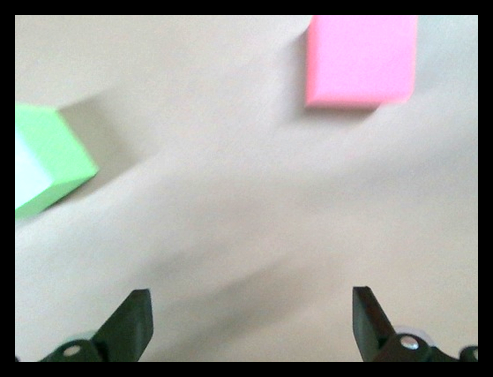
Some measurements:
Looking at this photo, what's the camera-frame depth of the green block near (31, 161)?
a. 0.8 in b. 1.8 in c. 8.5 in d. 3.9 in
c
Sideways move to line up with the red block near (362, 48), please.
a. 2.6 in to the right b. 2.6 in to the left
a
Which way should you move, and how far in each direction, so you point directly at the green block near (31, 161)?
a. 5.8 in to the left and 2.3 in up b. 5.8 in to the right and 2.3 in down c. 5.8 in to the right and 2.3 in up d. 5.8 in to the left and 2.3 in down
a
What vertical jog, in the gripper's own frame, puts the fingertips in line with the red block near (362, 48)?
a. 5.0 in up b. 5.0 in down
a
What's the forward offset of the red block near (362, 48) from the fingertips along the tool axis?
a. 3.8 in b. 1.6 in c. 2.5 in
c
